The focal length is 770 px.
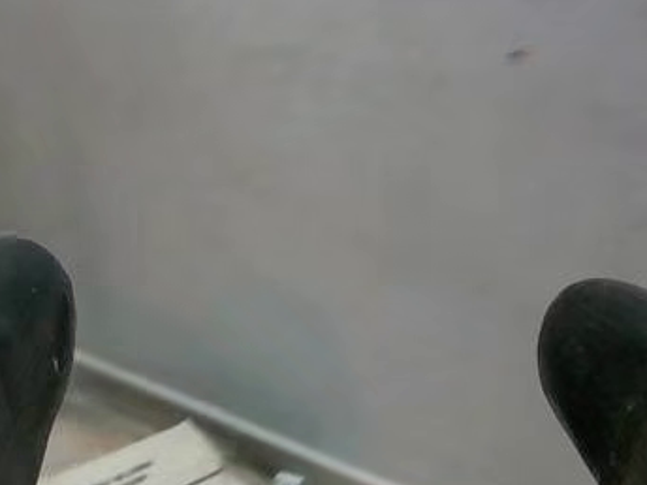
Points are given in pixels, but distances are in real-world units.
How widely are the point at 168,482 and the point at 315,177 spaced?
38.8 centimetres

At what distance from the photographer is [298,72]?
805mm

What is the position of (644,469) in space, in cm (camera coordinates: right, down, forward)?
(3.3, 2.4, 8.2)

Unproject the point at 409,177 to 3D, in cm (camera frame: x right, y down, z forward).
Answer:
(8.8, -6.6, 80.1)

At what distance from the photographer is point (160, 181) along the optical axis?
92.6 cm

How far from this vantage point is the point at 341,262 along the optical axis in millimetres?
870

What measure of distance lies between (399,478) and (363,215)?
0.372 meters

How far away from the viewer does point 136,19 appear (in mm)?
843

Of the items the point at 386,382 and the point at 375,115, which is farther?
the point at 386,382

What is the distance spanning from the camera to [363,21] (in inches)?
30.04

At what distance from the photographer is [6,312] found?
77mm

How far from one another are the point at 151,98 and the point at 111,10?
0.350 ft

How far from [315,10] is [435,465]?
55.8 centimetres

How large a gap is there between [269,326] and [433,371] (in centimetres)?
21.2

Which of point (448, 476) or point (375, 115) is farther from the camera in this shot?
point (448, 476)

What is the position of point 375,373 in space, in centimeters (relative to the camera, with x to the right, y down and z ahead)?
(6.2, 15.8, 92.3)

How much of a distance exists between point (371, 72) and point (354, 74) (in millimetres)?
18

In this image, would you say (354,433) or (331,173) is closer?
(331,173)

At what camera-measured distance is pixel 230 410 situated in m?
1.074

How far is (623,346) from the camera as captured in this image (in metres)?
0.084

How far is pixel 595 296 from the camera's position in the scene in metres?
0.094
